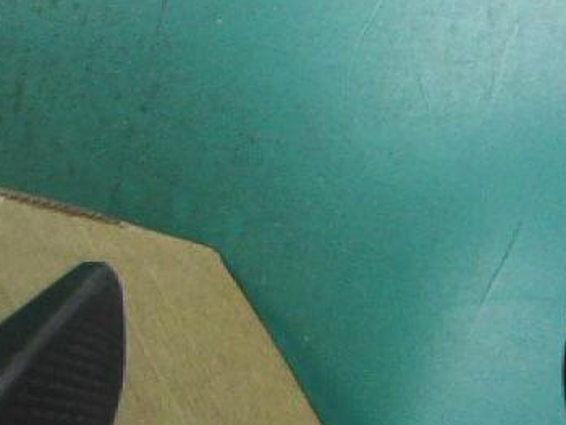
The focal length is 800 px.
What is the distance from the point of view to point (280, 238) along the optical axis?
0.920 feet

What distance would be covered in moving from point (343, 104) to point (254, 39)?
0.128 feet

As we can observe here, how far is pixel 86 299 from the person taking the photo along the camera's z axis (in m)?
0.109

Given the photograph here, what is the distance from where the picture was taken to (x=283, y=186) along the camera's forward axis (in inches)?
10.90

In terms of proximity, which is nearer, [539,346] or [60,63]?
[539,346]

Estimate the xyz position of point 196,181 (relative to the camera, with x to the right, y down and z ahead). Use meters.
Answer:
(-0.031, -0.011, 0.288)

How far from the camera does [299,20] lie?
26.5cm

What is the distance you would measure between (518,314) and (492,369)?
20 millimetres

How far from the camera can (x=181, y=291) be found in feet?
0.774

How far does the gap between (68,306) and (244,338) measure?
15.6 cm

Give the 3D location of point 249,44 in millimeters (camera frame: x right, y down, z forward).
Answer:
(-12, -58, 273)

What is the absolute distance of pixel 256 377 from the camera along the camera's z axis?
0.246 metres

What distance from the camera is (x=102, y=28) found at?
0.291m

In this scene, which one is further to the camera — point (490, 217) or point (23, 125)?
point (23, 125)

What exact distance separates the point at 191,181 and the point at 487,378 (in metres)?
0.120

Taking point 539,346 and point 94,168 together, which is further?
point 94,168

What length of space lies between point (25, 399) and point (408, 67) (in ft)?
0.619

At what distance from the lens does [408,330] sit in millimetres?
270

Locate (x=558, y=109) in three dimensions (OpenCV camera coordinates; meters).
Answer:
(0.086, -0.032, 0.242)

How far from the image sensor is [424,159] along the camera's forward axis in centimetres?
25.9

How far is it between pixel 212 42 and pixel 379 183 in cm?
7.7
